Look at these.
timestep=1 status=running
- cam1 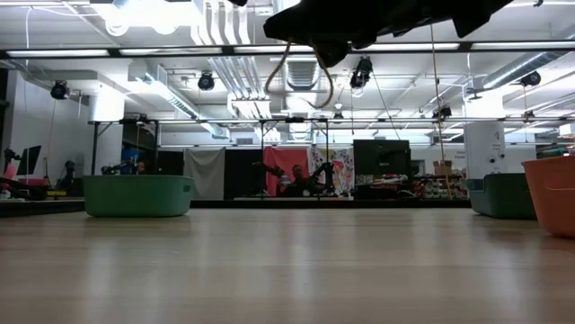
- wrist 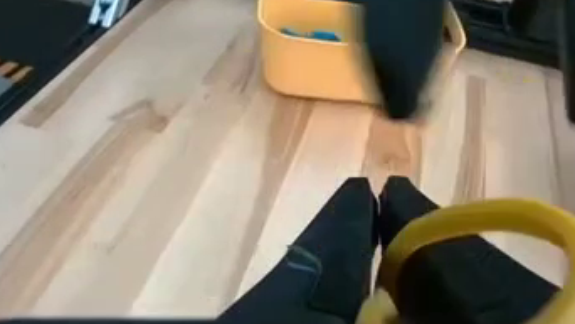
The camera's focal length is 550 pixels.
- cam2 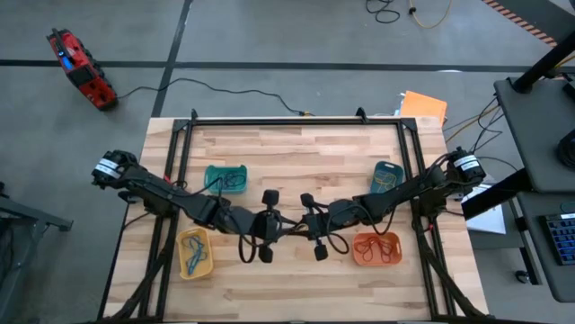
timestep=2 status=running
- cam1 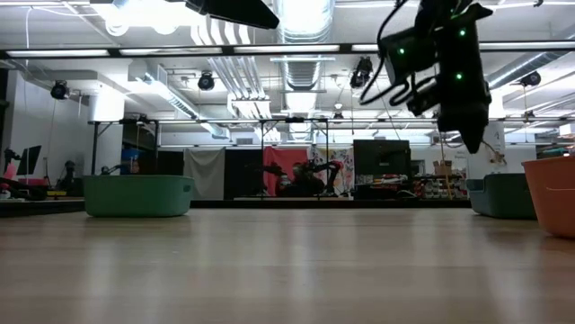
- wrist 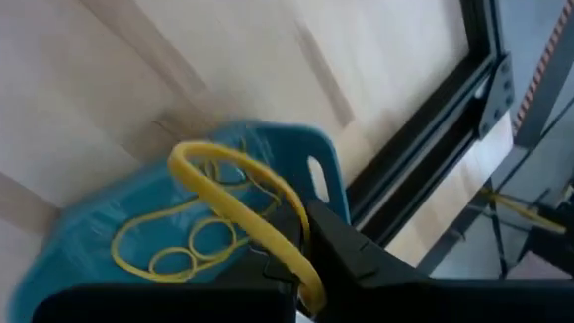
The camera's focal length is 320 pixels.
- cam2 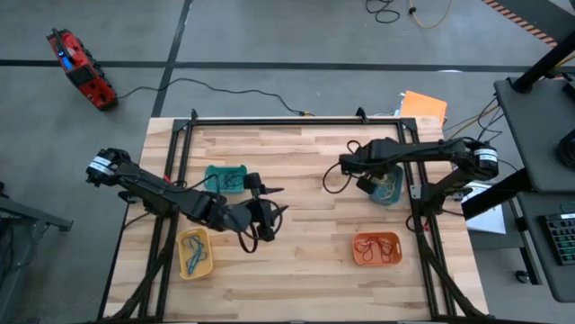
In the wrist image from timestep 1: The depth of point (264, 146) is 14.8 in.
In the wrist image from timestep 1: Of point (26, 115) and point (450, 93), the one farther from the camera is point (450, 93).
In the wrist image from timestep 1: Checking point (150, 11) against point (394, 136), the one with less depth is point (394, 136).
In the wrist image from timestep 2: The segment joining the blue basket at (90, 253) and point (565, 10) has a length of 115.1 in.
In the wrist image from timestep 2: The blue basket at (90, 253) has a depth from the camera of 6.6 in.
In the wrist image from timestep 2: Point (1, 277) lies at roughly 6.2 in from the camera.
